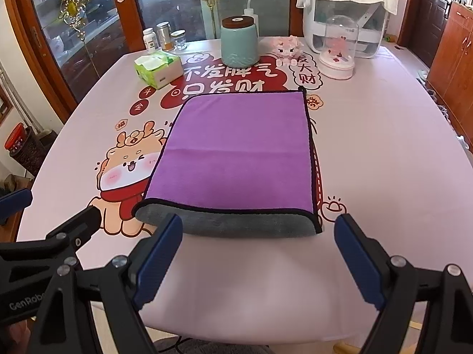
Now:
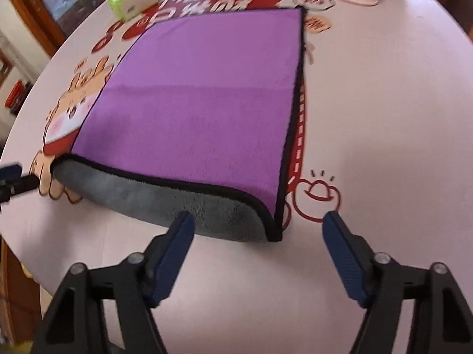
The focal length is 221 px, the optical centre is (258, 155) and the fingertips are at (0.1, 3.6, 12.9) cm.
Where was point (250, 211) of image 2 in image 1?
[305, 219]
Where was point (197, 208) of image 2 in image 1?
[275, 222]
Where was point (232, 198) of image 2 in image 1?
[294, 214]
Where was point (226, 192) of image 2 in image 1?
[290, 211]
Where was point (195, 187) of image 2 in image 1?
[268, 211]
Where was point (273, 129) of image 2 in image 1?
[303, 176]
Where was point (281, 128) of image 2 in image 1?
[307, 176]
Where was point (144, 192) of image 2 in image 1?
[234, 220]
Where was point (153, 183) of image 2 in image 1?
[239, 213]
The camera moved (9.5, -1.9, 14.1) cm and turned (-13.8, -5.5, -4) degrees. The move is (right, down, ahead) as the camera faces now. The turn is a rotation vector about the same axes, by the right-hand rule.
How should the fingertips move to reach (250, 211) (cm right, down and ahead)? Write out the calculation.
Match in image 1: (305, 219)
Lens distortion: small
Corrected for the turn = (305, 219) rotated by (13.8, 5.5, 4) degrees = (323, 169)
Shift in x = 323 − 250 = 73 px
Pixels from centre = 323 − 258 = 65 px
Depth = (focal length × move right − pixels from centre × move ahead) / shift = (221 × 9.5 − 65 × 14.1) / 73 = (2099.5 − 916.5) / 73 = 1183 / 73 = 16.2 cm
Right of the camera = (x − centre x) × depth / focal length = (250 − 258) × 16.2 / 221 = -0.6 cm
Down from the camera = (y − centre y) × depth / focal length = (211 − 155) × 16.2 / 221 = 4.1 cm
From the fingertips = (right, down, depth) − fingertips = (-0.6, 4.1, 16.2) − (0.1, 3.6, 12.9) = (-0.7, 0.5, 3.3) cm
If I closed now, would that point be between the fingertips? no
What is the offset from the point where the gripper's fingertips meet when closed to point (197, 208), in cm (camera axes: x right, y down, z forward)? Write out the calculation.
Match in image 1: (275, 222)
Lens distortion: small
Corrected for the turn = (275, 222) rotated by (13.8, 5.5, 4) degrees = (293, 169)
Shift in x = 293 − 197 = 96 px
Pixels from centre = 293 − 258 = 35 px
Depth = (focal length × move right − pixels from centre × move ahead) / shift = (221 × 9.5 − 35 × 14.1) / 96 = (2099.5 − 493.5) / 96 = 1606 / 96 = 16.7 cm
Right of the camera ≈ -4.9 cm
Down from the camera ≈ 4.3 cm
From the fingertips = (right, down, depth) − fingertips = (-4.9, 4.3, 16.7) − (0.1, 3.6, 12.9) = (-5.0, 0.7, 3.8) cm
If I closed now, would that point be between the fingertips? no
